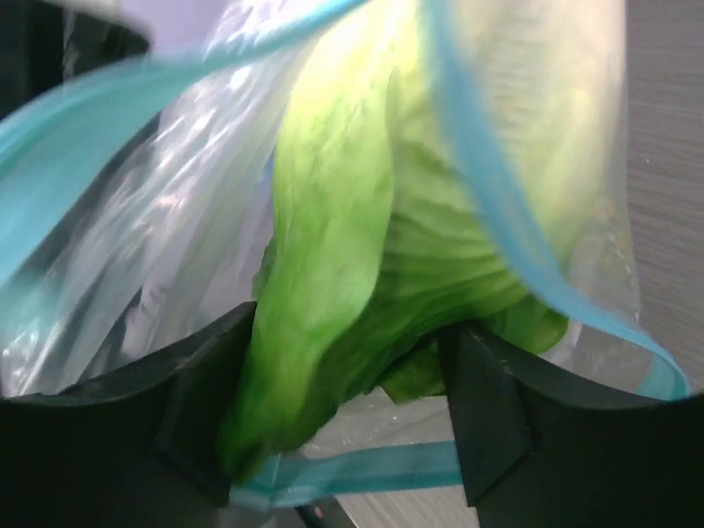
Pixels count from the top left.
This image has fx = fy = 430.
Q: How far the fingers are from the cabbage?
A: About 0.049m.
